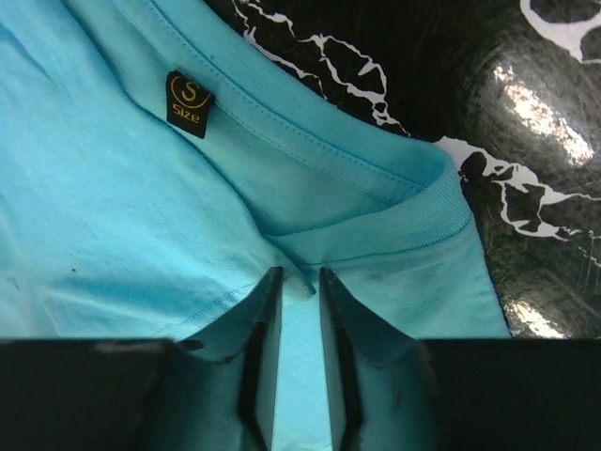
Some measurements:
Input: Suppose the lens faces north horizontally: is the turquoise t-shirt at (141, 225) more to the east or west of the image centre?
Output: west
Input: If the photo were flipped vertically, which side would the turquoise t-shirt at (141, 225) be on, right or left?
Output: left
